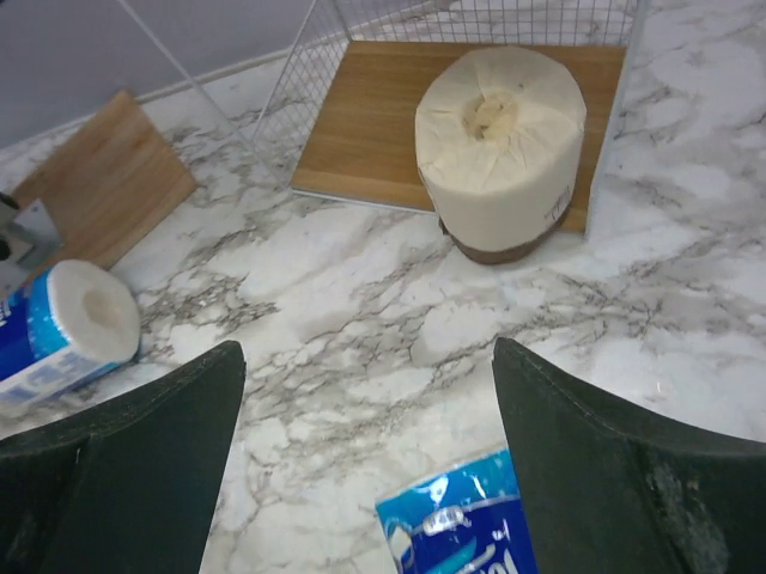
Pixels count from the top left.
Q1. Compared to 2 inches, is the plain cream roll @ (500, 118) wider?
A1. yes

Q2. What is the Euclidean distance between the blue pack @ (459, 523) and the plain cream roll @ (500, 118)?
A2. 24.4 centimeters

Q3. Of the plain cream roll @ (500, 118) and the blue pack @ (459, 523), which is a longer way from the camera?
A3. the plain cream roll

